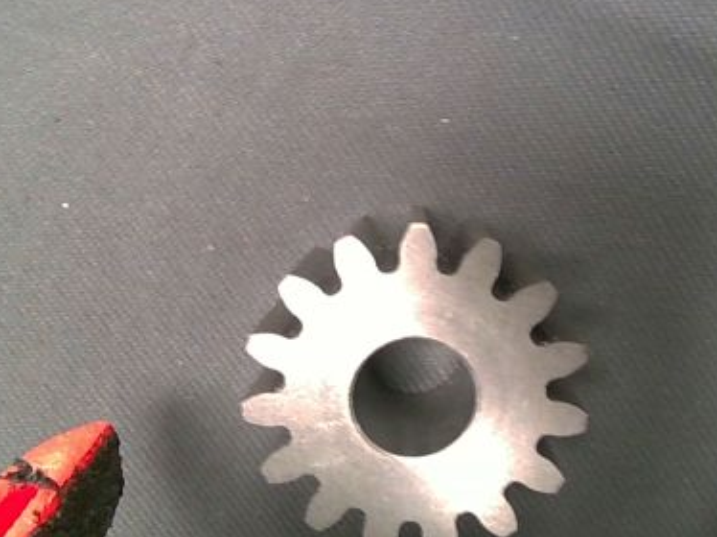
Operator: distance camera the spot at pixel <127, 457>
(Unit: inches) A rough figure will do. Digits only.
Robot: 5
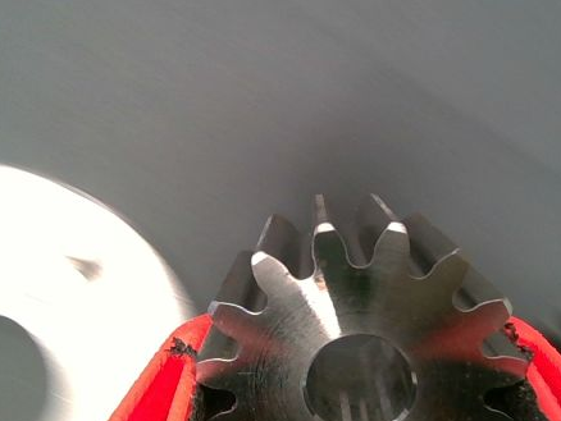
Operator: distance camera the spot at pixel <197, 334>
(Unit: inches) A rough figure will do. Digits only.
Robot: 3
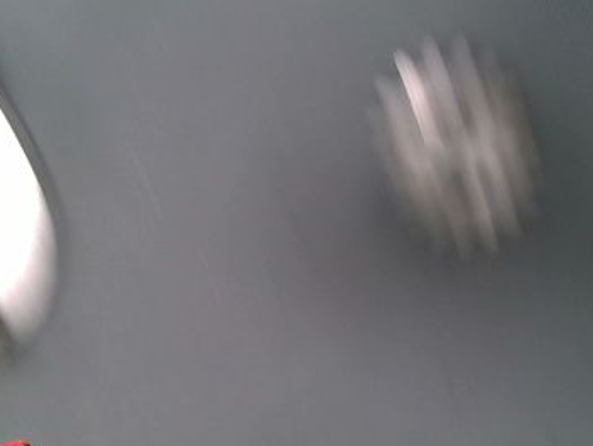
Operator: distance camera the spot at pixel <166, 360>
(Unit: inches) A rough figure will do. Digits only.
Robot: 10
